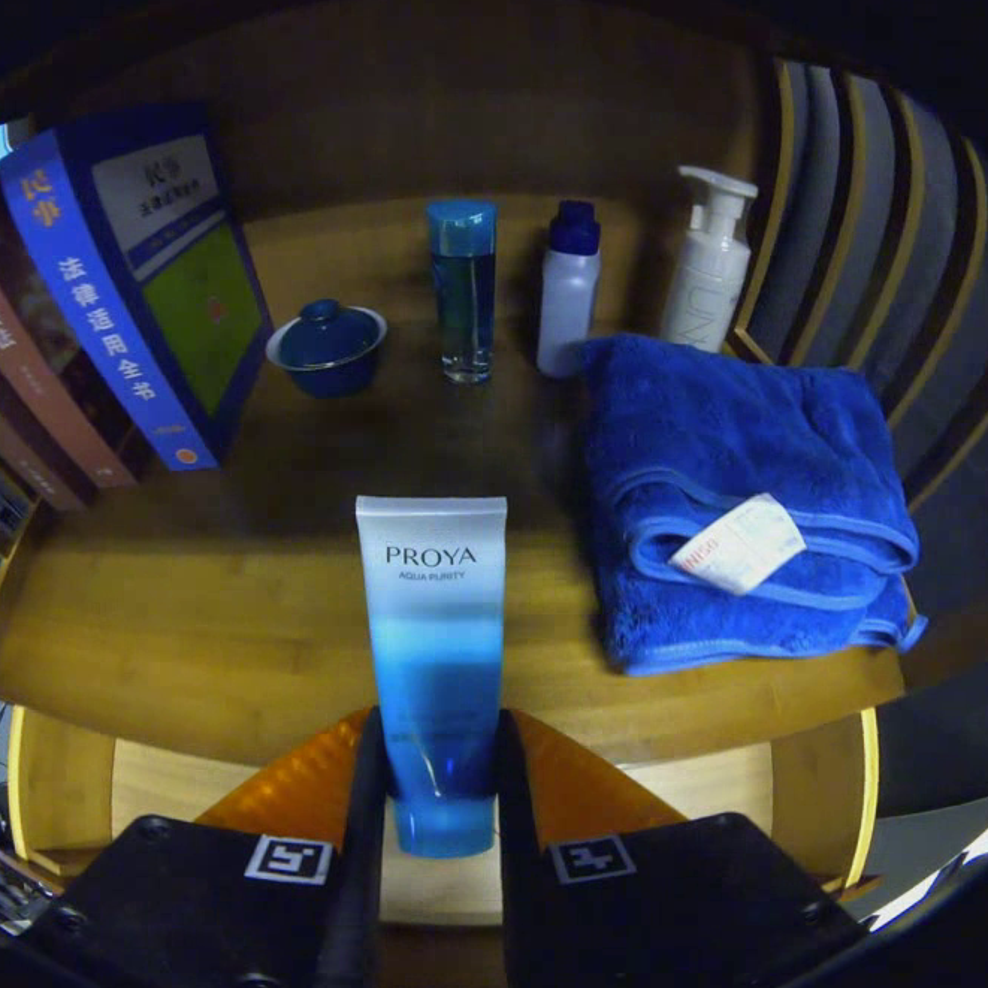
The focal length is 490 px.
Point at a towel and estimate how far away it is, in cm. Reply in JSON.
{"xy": [716, 429], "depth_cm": 18.0}
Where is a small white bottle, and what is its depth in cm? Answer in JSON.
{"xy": [571, 269], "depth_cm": 23.6}
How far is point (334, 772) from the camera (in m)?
0.092
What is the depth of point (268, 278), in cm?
31.6
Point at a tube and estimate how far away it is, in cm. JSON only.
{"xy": [431, 538], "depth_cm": 9.6}
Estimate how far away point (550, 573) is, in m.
0.230
